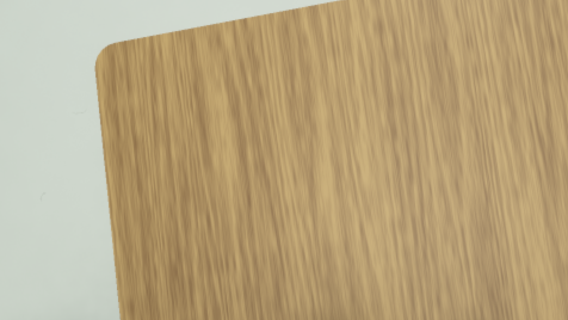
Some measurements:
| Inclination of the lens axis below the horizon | 77 degrees |
